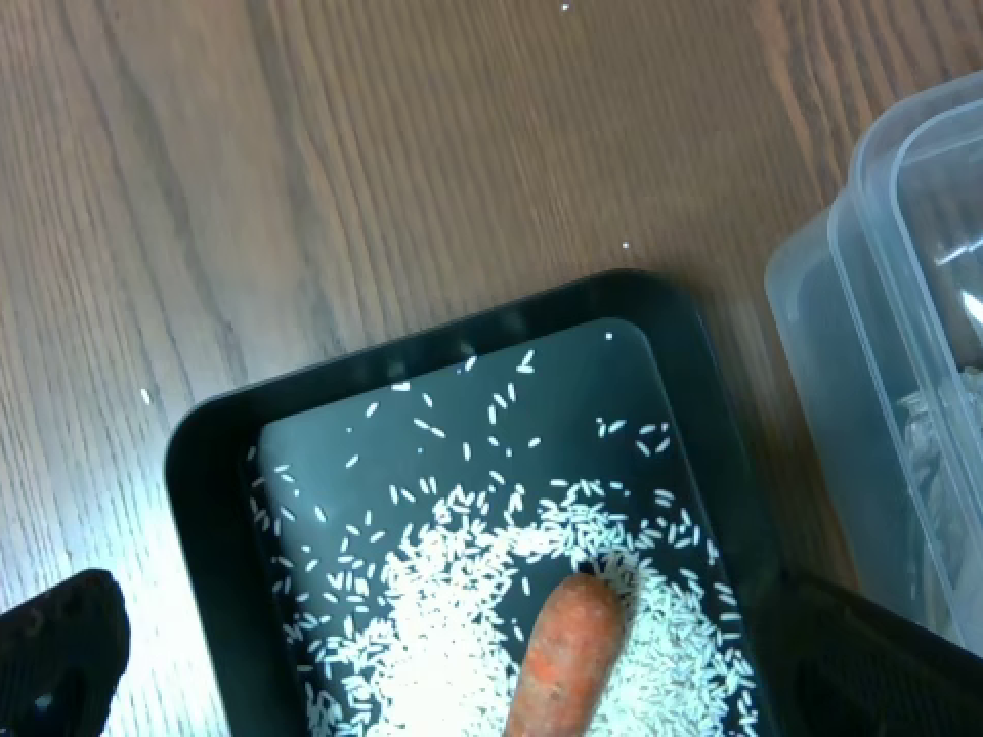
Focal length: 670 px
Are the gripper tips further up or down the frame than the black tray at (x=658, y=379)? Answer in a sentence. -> The gripper tips are further down in the frame.
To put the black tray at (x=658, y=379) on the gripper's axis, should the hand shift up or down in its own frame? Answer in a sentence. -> To aim directly at the black tray at (x=658, y=379), the end effector must shift, in its own frame, down.
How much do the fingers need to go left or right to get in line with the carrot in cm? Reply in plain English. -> 4.9 centimeters to the right to line up with the carrot.
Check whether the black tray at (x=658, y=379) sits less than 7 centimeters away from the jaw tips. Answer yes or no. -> no
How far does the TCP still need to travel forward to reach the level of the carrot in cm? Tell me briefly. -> Roughly 8.8 centimeters.
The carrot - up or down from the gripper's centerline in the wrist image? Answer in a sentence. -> It's down.
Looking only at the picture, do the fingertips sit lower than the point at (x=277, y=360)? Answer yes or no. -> Yes.
